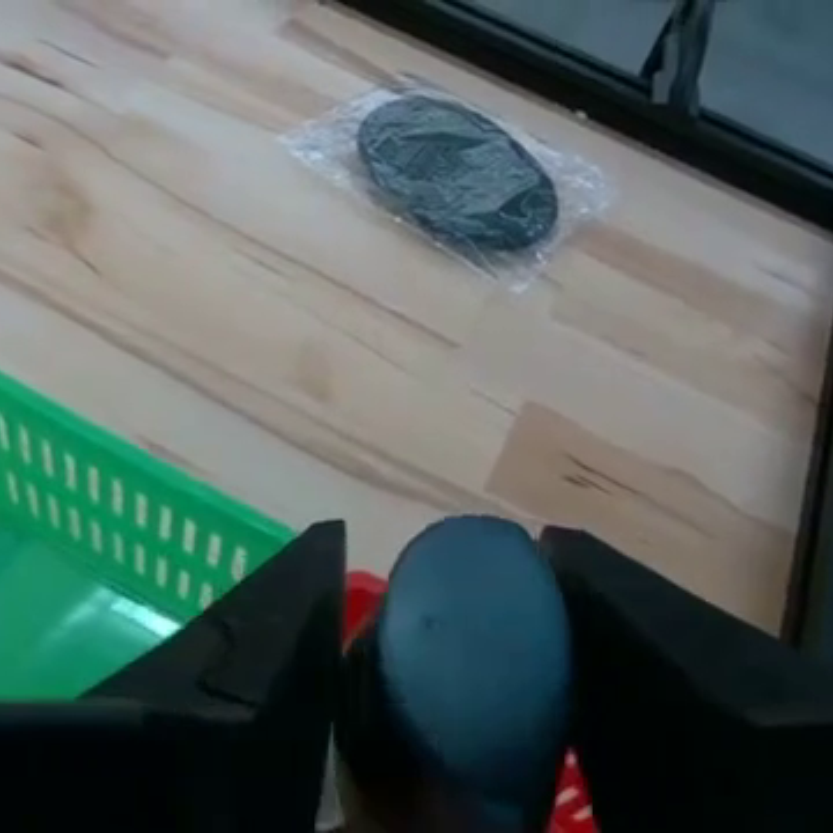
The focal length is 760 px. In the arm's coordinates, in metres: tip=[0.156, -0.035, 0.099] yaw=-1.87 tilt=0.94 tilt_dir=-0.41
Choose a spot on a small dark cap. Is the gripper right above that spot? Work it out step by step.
Small dark cap: pixel (475, 623)
Going straight down, the gripper lands at: (341, 718)
Offset right in the image ≈ -0.003 m
Offset up in the image ≈ -0.019 m (as if seen from straight overhead; perspective puts the point's pixel above the landing spot)
Image right, in the arm's axes = (cos(yaw), sin(yaw)) = (cos(-1.87), sin(-1.87)) = (-0.295, -0.956)
Image up, in the arm's axes = (-sin(yaw), cos(yaw)) = (0.956, -0.295)
Move = offset right × image right + offset up × image up = -0.003 × (-0.295, -0.956) + (-0.019) × (0.956, -0.295) = (-0.017, 0.008) m
Target = tip + move = (0.156, -0.035) + (-0.017, 0.008) = (0.139, -0.027) m
Distance to move = √((-0.017)² + 0.008²) = 0.019 m
Lined up (within 0.02 m)? 0.019 < 0.02, so yes
